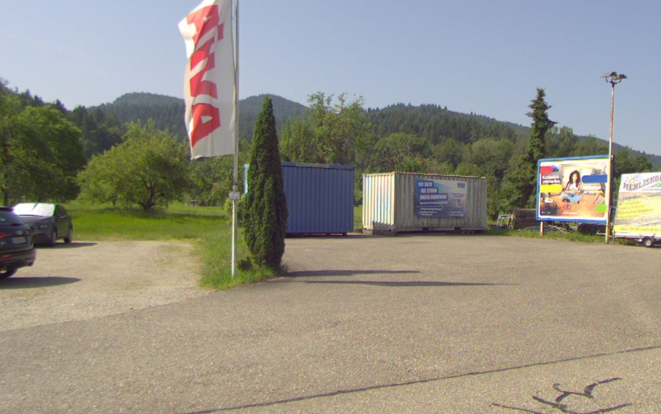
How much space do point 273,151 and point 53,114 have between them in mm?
76151

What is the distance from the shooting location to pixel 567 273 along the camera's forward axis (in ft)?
42.1

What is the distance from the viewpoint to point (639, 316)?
8.64m

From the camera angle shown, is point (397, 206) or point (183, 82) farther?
point (397, 206)

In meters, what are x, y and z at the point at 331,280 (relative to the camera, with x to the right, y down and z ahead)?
(0.04, 1.34, 11.30)

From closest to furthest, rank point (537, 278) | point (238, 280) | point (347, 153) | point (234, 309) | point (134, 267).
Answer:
point (234, 309) < point (238, 280) < point (537, 278) < point (134, 267) < point (347, 153)

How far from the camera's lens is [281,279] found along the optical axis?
11418 millimetres

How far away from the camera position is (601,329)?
777 cm

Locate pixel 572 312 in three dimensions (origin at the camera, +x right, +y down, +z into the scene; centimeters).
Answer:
(372, 155, 890)

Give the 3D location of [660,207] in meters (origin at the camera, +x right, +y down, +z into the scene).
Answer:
(12.76, 0.04, 22.16)

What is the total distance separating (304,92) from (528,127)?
18.4 m

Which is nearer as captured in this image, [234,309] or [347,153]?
[234,309]

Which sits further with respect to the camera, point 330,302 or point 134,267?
point 134,267

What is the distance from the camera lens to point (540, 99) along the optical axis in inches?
1408

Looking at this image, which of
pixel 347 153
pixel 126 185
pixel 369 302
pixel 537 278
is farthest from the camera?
pixel 347 153

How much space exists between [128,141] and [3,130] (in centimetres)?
1067

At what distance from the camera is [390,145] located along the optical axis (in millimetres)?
43200

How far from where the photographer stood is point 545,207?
90.3 ft

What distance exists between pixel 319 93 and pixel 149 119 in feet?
44.5

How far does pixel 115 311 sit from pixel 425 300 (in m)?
4.70

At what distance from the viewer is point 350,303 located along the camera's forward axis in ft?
30.1

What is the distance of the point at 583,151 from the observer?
2589 centimetres

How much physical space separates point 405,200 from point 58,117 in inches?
2590
